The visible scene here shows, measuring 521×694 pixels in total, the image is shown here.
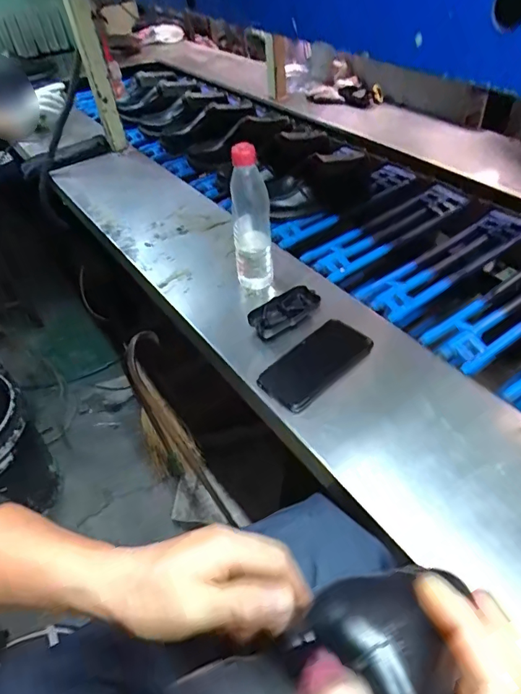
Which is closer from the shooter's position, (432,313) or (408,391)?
(408,391)

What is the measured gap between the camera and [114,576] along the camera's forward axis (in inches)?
11.03

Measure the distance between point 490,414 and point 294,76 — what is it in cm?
144.3

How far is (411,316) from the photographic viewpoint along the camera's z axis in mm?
780

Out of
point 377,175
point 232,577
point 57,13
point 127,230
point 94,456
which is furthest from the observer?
point 57,13

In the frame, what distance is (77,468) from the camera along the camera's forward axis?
4.901 feet

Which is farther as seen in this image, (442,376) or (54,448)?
(54,448)

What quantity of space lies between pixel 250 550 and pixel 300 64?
1.63 metres

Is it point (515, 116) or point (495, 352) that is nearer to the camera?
point (495, 352)

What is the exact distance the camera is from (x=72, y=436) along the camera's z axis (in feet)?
4.97

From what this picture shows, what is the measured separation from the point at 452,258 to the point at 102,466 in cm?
121.1

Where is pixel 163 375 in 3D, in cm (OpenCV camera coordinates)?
(-31.8, 9.2, 149.5)

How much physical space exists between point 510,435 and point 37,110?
160.3 cm

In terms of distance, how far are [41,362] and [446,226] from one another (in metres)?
1.42

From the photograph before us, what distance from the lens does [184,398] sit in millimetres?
1531

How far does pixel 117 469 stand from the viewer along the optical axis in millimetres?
1477

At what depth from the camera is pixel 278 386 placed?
59.4cm

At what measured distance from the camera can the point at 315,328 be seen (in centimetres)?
68.4

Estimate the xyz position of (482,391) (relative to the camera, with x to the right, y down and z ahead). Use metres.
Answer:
(0.287, 0.057, 0.591)

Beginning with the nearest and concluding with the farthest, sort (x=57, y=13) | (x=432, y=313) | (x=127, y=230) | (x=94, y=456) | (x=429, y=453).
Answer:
1. (x=429, y=453)
2. (x=432, y=313)
3. (x=127, y=230)
4. (x=94, y=456)
5. (x=57, y=13)

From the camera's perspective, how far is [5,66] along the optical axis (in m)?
1.50

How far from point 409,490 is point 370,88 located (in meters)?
1.36

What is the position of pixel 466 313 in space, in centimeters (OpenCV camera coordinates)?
(33.8, -5.5, 75.0)
